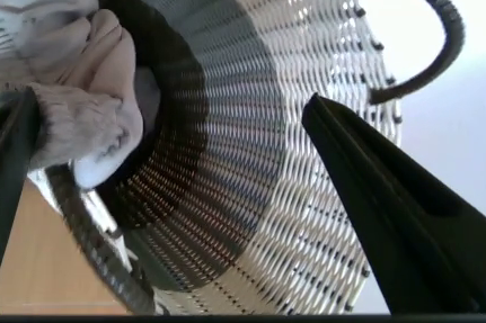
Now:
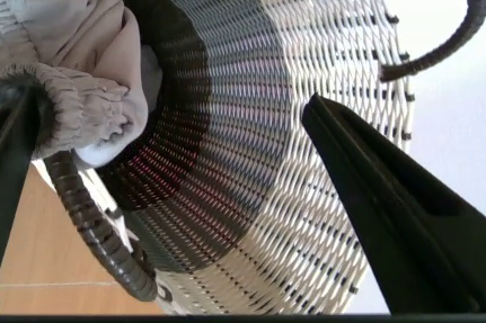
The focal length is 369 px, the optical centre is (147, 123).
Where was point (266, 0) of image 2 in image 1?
[259, 26]
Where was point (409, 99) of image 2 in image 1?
[397, 121]
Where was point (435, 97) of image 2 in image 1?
[428, 116]
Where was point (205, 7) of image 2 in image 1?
[202, 31]
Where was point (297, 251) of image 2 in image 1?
[293, 270]
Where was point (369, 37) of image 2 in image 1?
[357, 62]
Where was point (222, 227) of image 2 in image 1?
[220, 246]
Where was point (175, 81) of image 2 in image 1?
[173, 101]
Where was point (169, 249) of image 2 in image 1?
[168, 267]
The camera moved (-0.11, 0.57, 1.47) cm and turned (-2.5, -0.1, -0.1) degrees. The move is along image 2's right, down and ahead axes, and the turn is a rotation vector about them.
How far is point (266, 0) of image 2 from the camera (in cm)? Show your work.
Same point in image 1: (259, 26)
Lens distortion: small
Without the rotation = (259, 26) rotated by (2.5, 0.1, 0.1) degrees = (261, 9)
Parallax in y = 9 - 0 = 9 px, too small to triangulate
Estimated depth: about 43.3 cm
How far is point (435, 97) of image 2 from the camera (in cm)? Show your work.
Same point in image 1: (428, 116)
Lens distortion: small
Without the rotation = (428, 116) rotated by (2.5, 0.1, 0.1) degrees = (430, 100)
Parallax in x = 430 - 435 = -5 px, too small to triangulate
Estimated depth: about 72.6 cm
